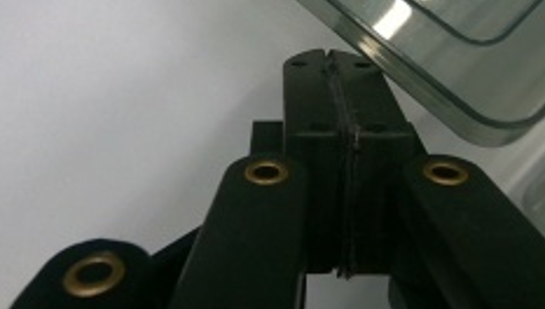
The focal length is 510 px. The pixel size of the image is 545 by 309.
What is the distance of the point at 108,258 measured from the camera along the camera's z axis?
66 mm

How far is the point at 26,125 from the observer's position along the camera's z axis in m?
0.12

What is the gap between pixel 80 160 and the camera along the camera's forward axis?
11.8 centimetres

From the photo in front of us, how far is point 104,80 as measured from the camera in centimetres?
12.2

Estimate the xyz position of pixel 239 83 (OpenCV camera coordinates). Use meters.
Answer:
(-0.007, -0.017, 0.117)

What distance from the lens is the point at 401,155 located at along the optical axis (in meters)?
0.09

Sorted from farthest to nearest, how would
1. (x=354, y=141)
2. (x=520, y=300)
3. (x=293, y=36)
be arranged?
(x=293, y=36)
(x=354, y=141)
(x=520, y=300)

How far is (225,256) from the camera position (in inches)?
2.51

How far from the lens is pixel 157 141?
0.12m

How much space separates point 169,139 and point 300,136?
4.1 centimetres

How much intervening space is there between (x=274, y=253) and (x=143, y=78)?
0.07 meters

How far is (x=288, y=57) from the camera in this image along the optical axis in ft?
0.36

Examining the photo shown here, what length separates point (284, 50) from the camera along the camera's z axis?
0.363ft

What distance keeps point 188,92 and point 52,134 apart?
0.03m

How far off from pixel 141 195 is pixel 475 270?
0.07 m

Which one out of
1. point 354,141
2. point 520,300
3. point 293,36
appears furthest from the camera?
point 293,36

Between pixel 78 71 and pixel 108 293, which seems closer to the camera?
pixel 108 293

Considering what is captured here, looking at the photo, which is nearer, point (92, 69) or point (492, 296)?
point (492, 296)

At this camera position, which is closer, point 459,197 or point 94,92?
point 459,197

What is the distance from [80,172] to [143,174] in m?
0.01

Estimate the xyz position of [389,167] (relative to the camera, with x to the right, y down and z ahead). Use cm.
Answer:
(2.0, 0.2, 8.7)

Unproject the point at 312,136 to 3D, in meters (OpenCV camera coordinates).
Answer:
(0.007, -0.003, 0.086)
